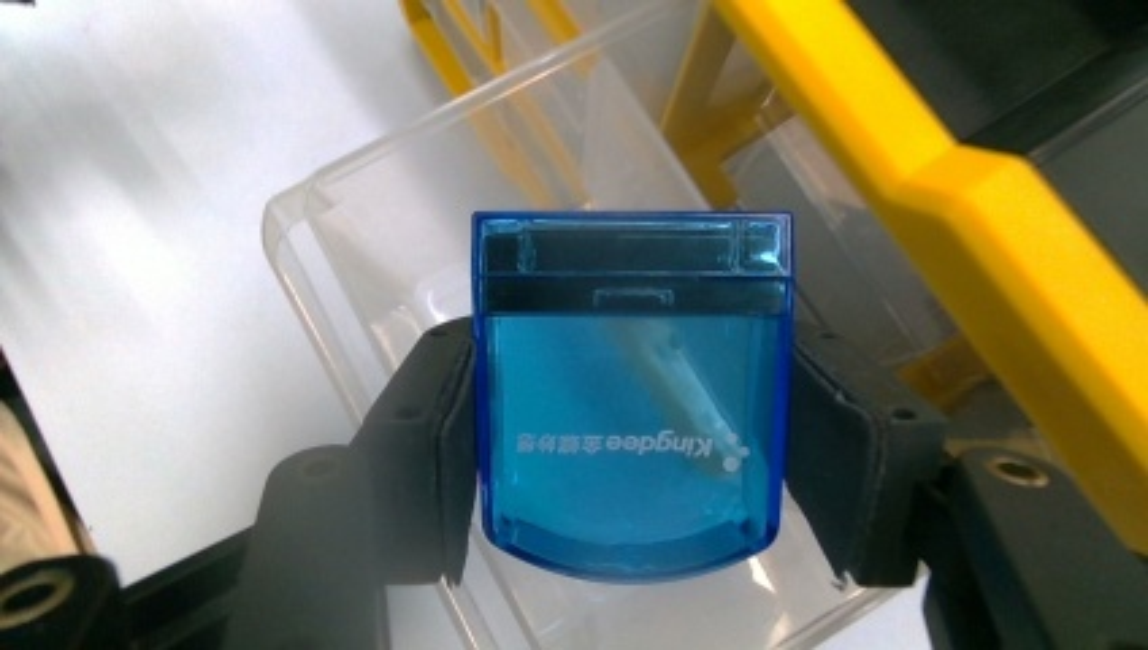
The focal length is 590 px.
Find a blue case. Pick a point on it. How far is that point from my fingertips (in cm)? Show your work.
Where the fingertips would meet: at (619, 358), depth ~ 11.2 cm
Blue case: at (634, 304), depth ~ 8.2 cm
Ahead = object depth - fingertip depth = 8.2 - 11.2 = -3.0 cm
Right of the fingertips ~ 0.0 cm
Down from the fingertips ~ -0.9 cm
Straight-line distance = sqrt(ahead**2 + right**2 + down**2) = sqrt((-3.0)**2 + 0.0**2 + (-0.9)**2) = 3.1 cm
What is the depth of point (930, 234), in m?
0.102
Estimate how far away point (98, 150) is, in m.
0.418
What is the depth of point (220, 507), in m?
0.375
